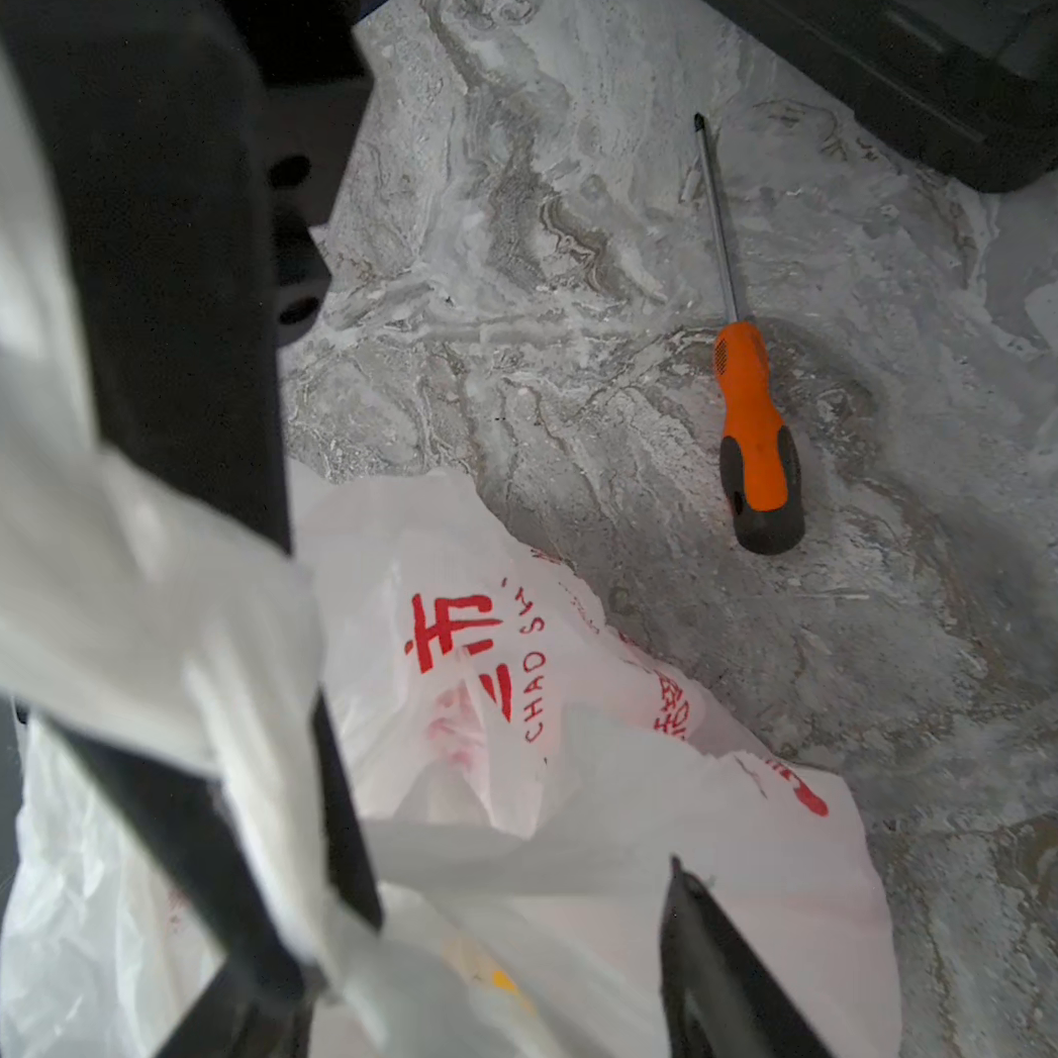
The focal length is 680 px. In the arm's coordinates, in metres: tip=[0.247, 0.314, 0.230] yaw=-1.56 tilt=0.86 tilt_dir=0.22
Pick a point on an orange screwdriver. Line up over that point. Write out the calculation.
Orange screwdriver: pixel (755, 428)
Going straight down, the gripper lands at: (615, 848)
Error right in the picture ≈ 0.074 m
Error up in the picture ≈ 0.163 m
Picture right, in the arm's axes = (cos(yaw), sin(yaw)) = (cos(-1.56), sin(-1.56)) = (0.011, -1.000)
Picture up, in the arm's axes = (-sin(yaw), cos(yaw)) = (1.000, 0.011)
Move = error right * picture right + error up * picture up = 0.074 * (0.011, -1.000) + 0.163 * (1.000, 0.011) = (0.164, -0.072) m
Target = tip + move = (0.247, 0.314) + (0.164, -0.072) = (0.411, 0.242) m
Distance to move = sqrt(0.164^2 + (-0.072)^2) = 0.179 m
Lined up before the move (within 0.02 m)? 0.179 >= 0.02, so no
